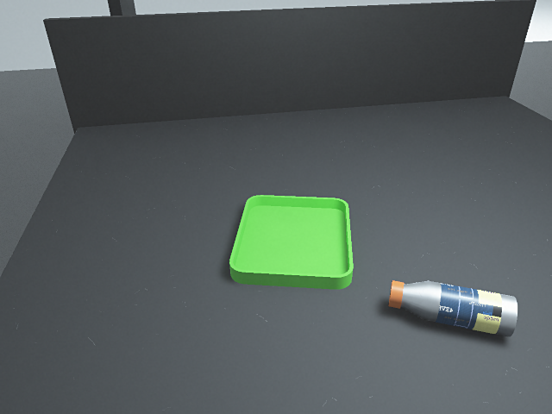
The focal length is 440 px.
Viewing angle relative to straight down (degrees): 57
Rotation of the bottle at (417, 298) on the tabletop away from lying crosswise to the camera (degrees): 17
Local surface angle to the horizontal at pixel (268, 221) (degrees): 0
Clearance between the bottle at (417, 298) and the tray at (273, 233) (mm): 51
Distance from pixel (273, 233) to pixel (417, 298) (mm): 233
